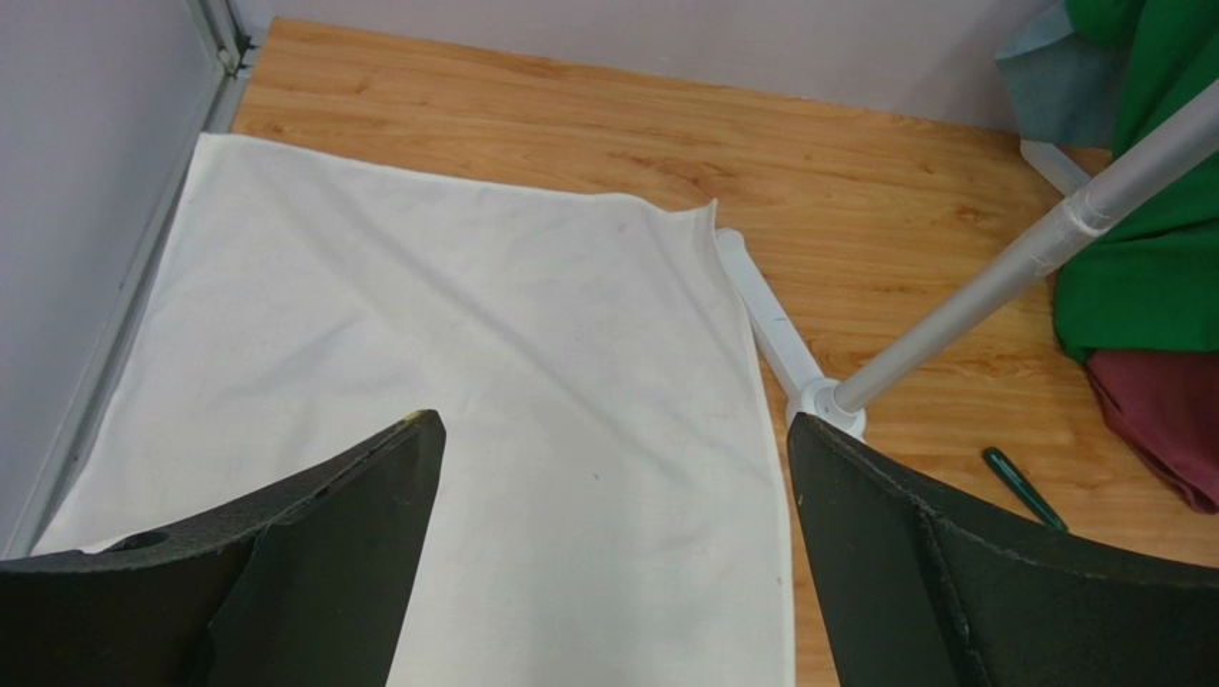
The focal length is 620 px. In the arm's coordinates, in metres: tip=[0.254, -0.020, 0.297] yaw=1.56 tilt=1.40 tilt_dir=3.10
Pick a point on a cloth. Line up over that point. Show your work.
Cloth: at (374, 292)
Spot straight below the gripper: (530, 598)
Offset right in the image ~ -0.140 m
Offset up in the image ~ 0.216 m
Image right, in the arm's axes = (cos(yaw), sin(yaw)) = (cos(1.56), sin(1.56)) = (0.011, 1.000)
Image up, in the arm's axes = (-sin(yaw), cos(yaw)) = (-1.000, 0.011)
Move = offset right * image right + offset up * image up = -0.140 * (0.011, 1.000) + 0.216 * (-1.000, 0.011) = (-0.218, -0.138) m
New position = tip + move = (0.254, -0.020) + (-0.218, -0.138) = (0.036, -0.158) m
Distance to move = sqrt((-0.218)**2 + (-0.138)**2) = 0.258 m
Lined up before the move (within 0.02 m)? 0.258 >= 0.02, so no
